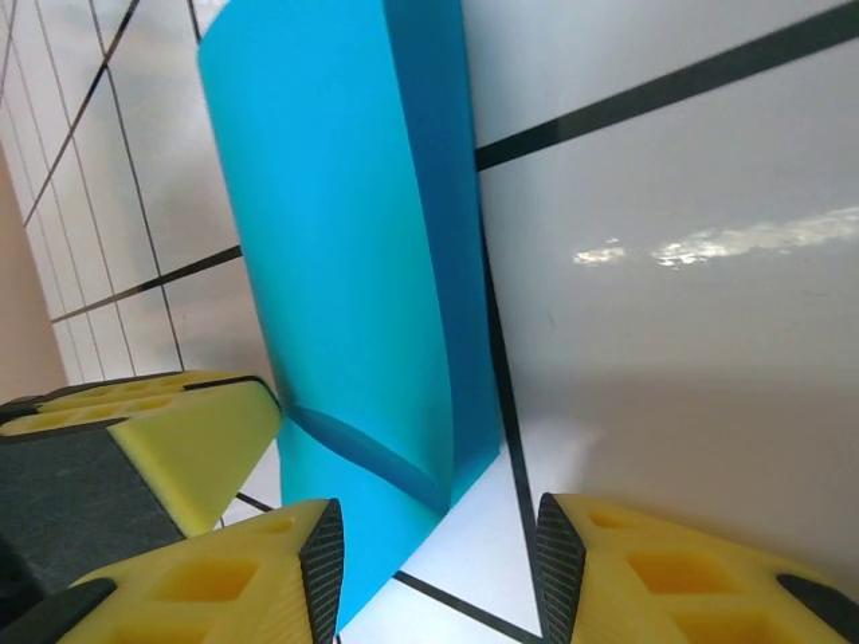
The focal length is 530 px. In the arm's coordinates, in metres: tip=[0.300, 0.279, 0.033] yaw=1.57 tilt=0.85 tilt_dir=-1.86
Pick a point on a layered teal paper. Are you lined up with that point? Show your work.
Layered teal paper: pixel (338, 99)
Where the gripper would land, going straight down: (517, 479)
Error right in the image ≈ -0.029 m
Error up in the image ≈ 0.074 m
Image right, in the arm's axes = (cos(yaw), sin(yaw)) = (cos(1.57), sin(1.57)) = (0.001, 1.000)
Image up, in the arm's axes = (-sin(yaw), cos(yaw)) = (-1.000, 0.001)
Move = error right × image right + error up × image up = -0.029 × (0.001, 1.000) + 0.074 × (-1.000, 0.001) = (-0.074, -0.029) m
New position = tip + move = (0.300, 0.279) + (-0.074, -0.029) = (0.226, 0.250) m
Length of the move = √((-0.074)² + (-0.029)²) = 0.079 m
Lined up (within 0.02 m)? 0.079 ≥ 0.02, so no
